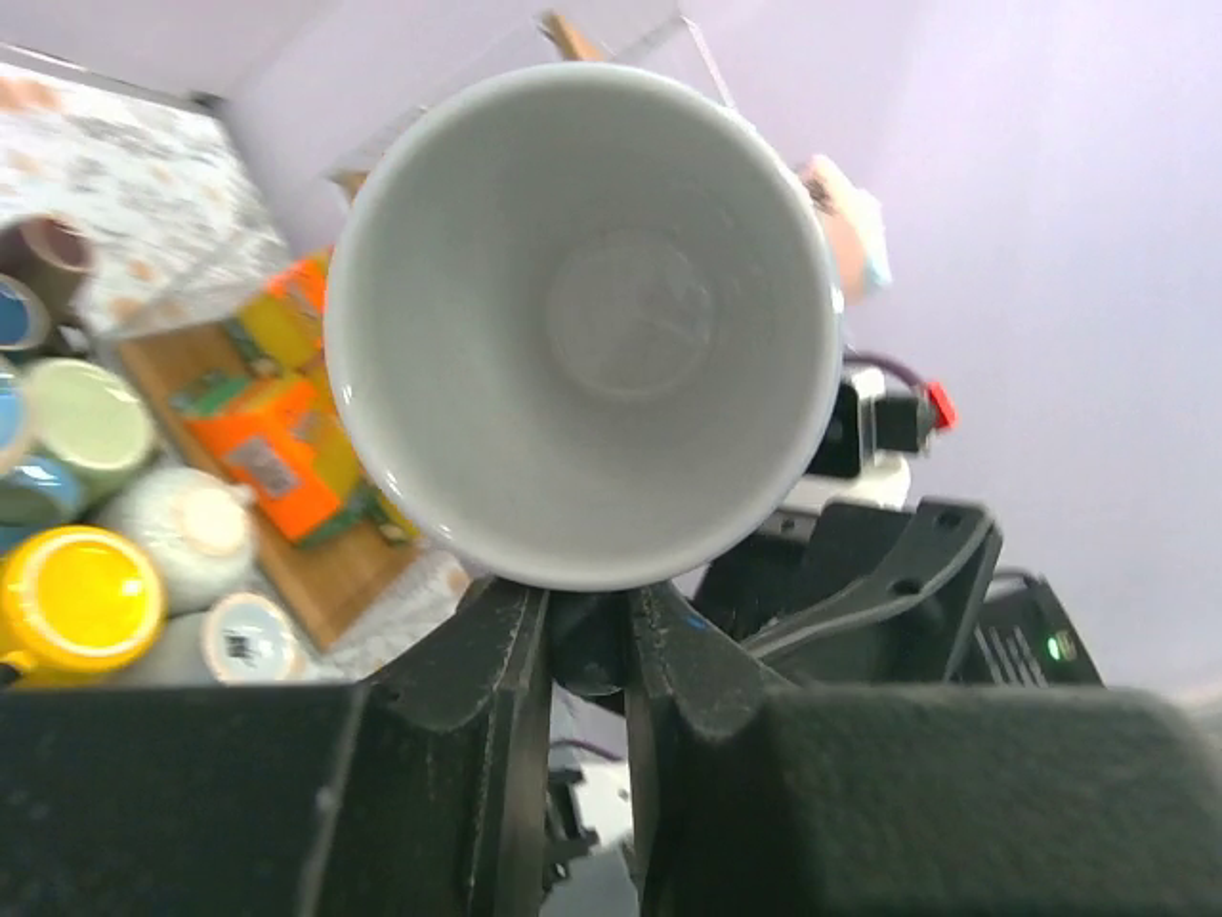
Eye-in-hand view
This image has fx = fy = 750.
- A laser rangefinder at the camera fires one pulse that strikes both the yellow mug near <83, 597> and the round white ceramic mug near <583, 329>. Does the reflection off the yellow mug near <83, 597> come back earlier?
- no
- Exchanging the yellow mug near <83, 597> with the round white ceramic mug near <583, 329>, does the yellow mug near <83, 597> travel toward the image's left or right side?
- right
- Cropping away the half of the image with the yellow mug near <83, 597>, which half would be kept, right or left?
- right
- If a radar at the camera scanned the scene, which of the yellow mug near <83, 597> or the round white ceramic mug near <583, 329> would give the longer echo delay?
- the yellow mug
